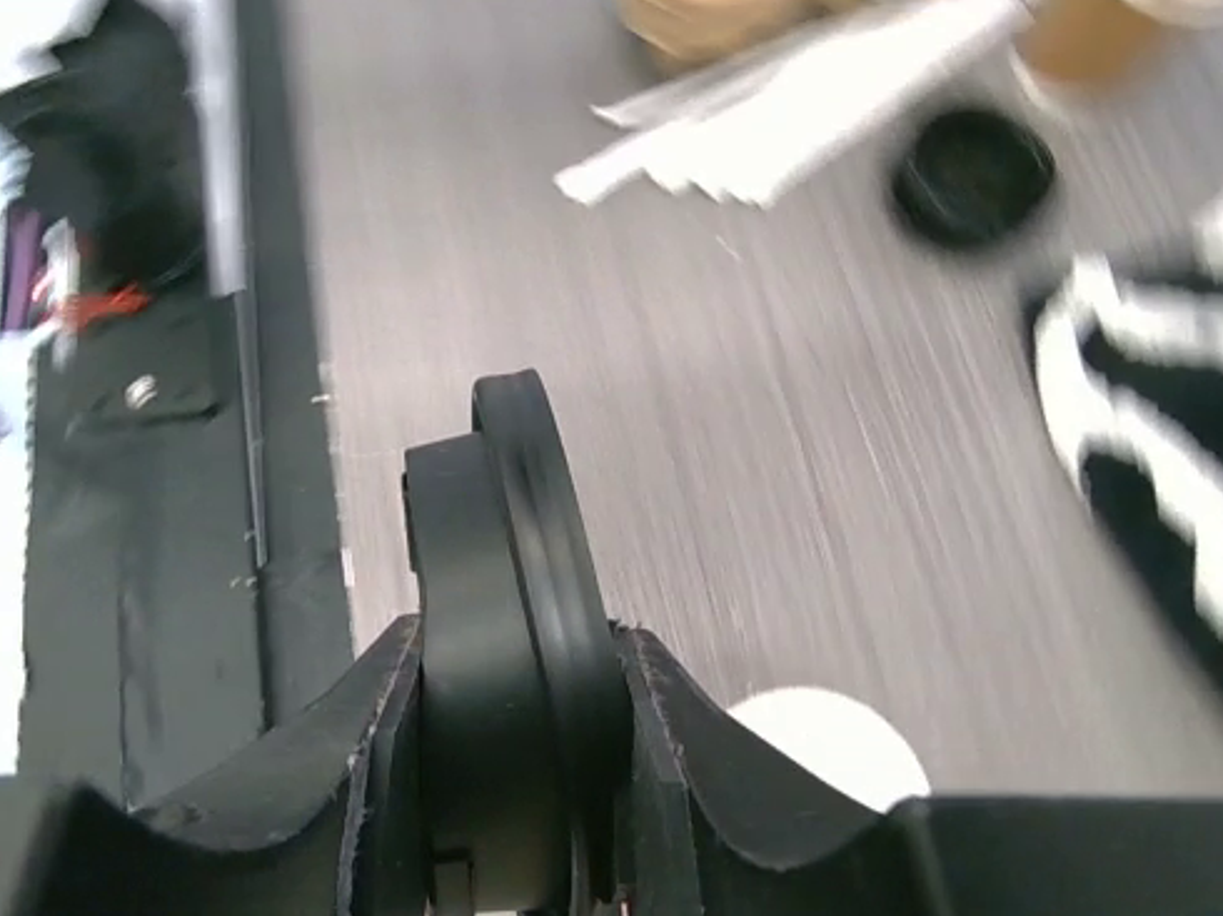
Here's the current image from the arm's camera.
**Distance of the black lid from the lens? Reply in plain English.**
The camera is 51.9 cm from the black lid.

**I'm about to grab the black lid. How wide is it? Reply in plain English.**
Around 7.2 cm across.

